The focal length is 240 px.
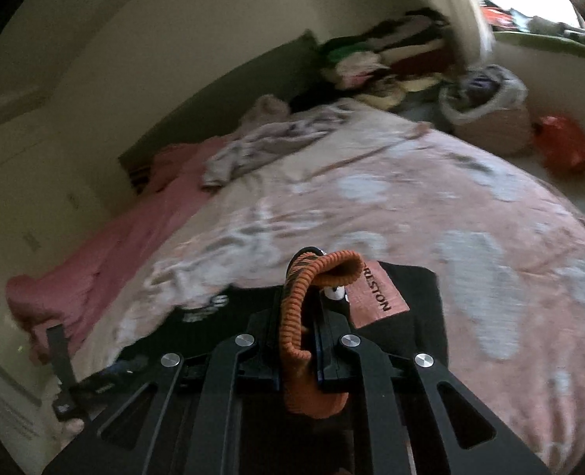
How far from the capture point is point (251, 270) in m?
0.427

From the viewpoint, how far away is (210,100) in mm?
1686

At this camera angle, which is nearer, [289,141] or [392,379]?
[392,379]

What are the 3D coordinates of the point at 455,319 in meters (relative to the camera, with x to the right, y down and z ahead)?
(0.160, 0.081, 0.186)

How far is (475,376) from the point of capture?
5.35 inches

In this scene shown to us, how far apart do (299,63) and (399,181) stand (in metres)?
1.730

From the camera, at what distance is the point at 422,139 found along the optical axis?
1.608 feet

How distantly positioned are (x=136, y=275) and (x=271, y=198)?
0.629 meters

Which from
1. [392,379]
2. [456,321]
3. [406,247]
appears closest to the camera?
[392,379]

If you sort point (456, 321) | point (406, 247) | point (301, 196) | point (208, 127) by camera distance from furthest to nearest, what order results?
1. point (208, 127)
2. point (301, 196)
3. point (406, 247)
4. point (456, 321)

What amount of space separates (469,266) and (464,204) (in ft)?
0.385

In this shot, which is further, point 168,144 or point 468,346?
point 168,144

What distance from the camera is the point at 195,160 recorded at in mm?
1388

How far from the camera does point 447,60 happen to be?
100.2cm

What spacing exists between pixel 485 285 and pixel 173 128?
2247 mm

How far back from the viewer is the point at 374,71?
1180mm

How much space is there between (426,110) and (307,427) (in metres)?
1.569

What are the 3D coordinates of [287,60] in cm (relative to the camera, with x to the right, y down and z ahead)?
(-5.1, -142.4, 155.1)

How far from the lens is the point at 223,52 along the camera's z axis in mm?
1604

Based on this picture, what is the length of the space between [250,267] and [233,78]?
1.870 meters

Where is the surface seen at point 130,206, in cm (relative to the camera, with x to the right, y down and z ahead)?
(-183.5, -34.7, 225.0)

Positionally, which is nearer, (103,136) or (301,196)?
(301,196)

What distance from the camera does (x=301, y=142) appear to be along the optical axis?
2.821 ft
